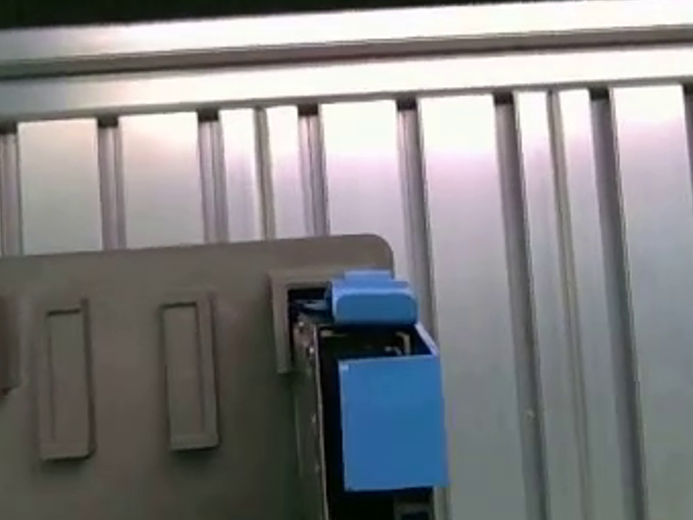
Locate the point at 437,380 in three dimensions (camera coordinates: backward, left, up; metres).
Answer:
(-0.162, -0.018, -0.024)

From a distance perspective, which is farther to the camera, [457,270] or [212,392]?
[457,270]

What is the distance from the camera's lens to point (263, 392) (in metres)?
0.307

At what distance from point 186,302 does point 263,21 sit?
11.5 cm

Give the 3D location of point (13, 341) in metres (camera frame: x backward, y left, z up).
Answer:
(-0.296, 0.124, -0.030)

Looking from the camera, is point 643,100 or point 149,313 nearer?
point 149,313

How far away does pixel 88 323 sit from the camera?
11.83 inches

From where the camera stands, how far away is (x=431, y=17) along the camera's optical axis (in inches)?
12.73

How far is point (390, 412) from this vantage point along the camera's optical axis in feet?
0.525

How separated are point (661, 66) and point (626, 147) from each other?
0.037 meters

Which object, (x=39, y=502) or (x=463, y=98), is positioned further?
(x=463, y=98)

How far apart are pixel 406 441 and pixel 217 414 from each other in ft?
0.508

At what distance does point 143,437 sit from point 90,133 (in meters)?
0.119

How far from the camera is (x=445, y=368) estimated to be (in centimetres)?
32.2

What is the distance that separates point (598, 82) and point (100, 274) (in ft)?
0.697

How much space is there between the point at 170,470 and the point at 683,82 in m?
0.258

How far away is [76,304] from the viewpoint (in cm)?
29.5

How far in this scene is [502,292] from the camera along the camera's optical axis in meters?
0.325

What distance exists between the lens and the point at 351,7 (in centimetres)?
112.3

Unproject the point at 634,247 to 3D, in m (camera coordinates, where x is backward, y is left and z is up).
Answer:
(-0.329, -0.117, 0.005)

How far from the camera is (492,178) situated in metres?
0.326
